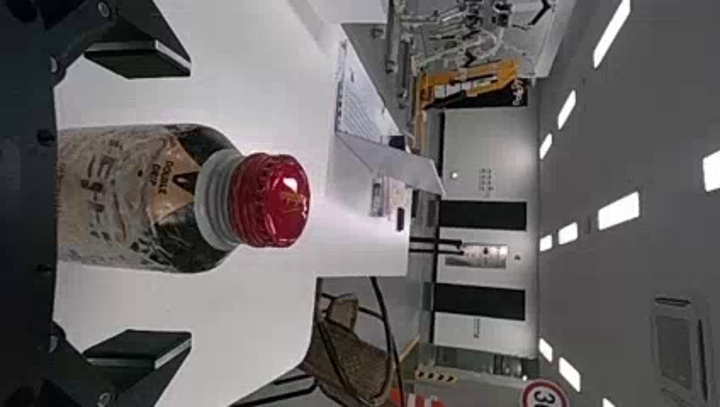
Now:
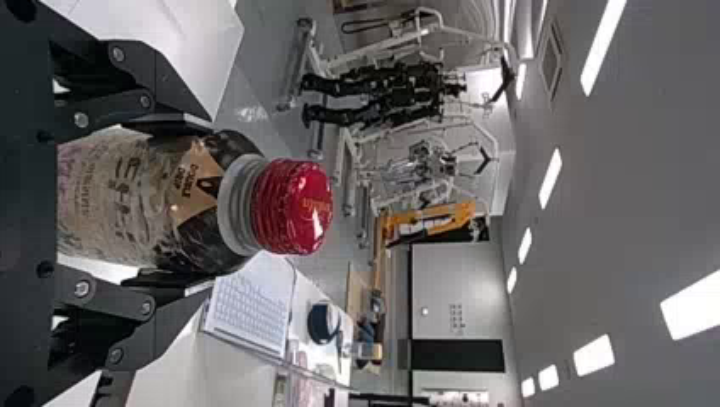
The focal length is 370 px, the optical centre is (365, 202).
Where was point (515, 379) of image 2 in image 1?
[534, 235]
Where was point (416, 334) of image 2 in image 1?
[445, 196]
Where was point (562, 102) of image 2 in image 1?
out of view
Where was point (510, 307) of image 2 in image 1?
[539, 173]
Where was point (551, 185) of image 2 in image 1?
[609, 40]
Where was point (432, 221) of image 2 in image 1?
[471, 82]
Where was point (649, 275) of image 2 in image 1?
[699, 132]
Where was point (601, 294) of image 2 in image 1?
[641, 154]
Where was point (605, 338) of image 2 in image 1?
[634, 195]
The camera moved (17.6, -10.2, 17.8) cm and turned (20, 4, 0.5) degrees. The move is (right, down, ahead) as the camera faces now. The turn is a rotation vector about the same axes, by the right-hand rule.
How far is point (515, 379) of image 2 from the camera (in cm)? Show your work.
Same point in image 1: (534, 235)
Lens distortion: small
With the camera's turn undone = (534, 235) rotated by (-20, -4, -0.5) degrees = (519, 370)
Disparity in y = 370 - 379 = -9 px, too small to triangulate
Depth ≈ 752.4 cm
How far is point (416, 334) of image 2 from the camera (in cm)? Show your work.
Same point in image 1: (445, 196)
Lens distortion: small
With the camera's turn undone = (445, 196) rotated by (-20, -4, -0.5) degrees = (422, 329)
Disparity in x = 422 - 416 = 6 px, too small to triangulate
Depth ≈ 808.7 cm
